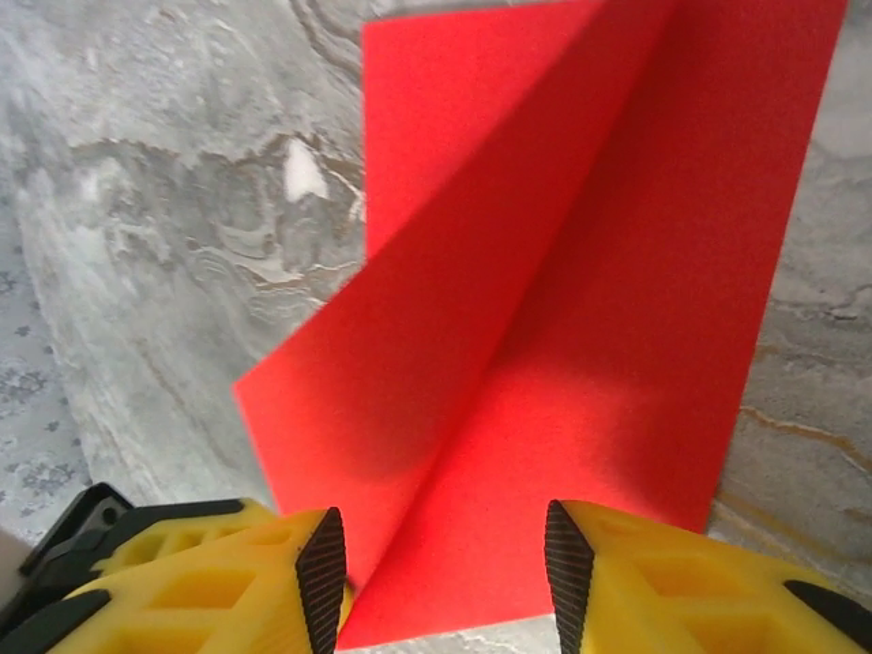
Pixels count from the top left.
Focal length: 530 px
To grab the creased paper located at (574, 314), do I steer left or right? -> Right.
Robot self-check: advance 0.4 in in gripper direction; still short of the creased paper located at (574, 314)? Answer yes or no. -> Yes.
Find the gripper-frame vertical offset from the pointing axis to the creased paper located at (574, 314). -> Up by 1.2 in.
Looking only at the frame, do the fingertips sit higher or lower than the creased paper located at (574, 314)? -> Lower.
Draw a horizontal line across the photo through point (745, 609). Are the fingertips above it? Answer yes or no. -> Yes.
